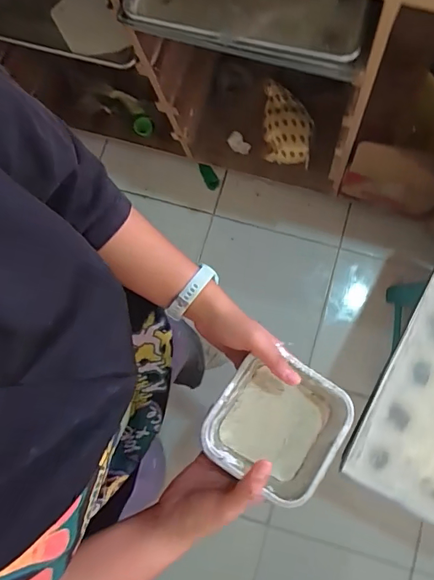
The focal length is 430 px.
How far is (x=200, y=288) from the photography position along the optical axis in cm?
44.1

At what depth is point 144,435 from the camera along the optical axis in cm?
46.6

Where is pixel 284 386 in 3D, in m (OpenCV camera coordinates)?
(0.077, 0.105, 0.467)

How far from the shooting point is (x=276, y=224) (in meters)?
1.302

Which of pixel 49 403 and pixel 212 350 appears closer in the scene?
pixel 49 403

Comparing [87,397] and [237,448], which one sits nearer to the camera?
[87,397]

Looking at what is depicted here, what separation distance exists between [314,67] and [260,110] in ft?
1.874

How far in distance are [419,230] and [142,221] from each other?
92.4 cm

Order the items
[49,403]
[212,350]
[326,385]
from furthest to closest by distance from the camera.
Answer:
[212,350] > [326,385] > [49,403]

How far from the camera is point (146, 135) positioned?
1.289m

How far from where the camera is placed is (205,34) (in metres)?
0.686

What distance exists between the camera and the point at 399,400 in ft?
2.367

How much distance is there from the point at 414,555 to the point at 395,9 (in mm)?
1209

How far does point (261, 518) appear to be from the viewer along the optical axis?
1.172 meters

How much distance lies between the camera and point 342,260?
1262mm

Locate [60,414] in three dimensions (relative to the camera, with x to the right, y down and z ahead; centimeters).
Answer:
(-8.3, 6.8, 25.6)

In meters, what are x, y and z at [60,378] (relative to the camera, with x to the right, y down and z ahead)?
(-0.085, 0.049, 0.262)

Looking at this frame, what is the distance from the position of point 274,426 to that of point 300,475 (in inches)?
2.20

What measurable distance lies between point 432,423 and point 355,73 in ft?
1.986

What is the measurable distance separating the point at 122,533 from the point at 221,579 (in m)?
0.942

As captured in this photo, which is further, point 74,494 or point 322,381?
point 322,381

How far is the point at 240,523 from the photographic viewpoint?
1.176 m

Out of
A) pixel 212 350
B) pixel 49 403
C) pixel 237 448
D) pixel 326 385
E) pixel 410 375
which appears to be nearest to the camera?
pixel 49 403
